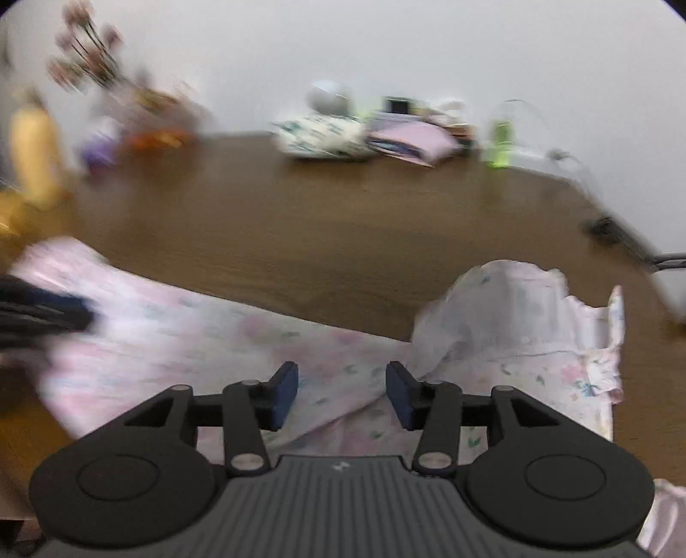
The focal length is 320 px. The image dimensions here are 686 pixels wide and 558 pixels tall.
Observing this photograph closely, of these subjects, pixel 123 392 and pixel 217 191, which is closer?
pixel 123 392

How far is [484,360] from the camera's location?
16.5 cm

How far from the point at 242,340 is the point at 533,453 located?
0.185 meters

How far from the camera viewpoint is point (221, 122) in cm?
74.9

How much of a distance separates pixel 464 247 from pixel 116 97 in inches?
36.84

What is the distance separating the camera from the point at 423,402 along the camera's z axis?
92 mm

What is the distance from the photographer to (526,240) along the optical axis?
1.075 ft

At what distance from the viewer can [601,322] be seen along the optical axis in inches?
7.97

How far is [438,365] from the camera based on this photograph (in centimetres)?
16.4

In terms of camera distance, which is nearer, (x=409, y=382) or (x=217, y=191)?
(x=409, y=382)

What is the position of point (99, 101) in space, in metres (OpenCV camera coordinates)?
(-0.950, -0.750, 0.800)

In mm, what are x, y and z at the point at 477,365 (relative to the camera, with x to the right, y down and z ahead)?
(73, 39, 163)

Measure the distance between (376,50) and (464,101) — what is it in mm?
218

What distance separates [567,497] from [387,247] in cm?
27.9

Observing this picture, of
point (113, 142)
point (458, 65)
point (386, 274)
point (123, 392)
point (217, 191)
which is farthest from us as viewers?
point (113, 142)

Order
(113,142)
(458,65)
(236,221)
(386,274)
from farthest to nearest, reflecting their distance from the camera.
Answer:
(113,142), (458,65), (236,221), (386,274)

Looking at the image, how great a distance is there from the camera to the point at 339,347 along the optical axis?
0.659ft

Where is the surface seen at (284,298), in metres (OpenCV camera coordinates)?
(-0.046, 0.003, 0.247)

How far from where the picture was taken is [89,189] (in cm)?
53.7

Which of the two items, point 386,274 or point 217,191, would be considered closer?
point 386,274

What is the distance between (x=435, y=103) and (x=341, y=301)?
56.0 centimetres

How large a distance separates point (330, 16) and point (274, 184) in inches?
18.04

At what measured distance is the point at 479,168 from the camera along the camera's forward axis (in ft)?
1.759
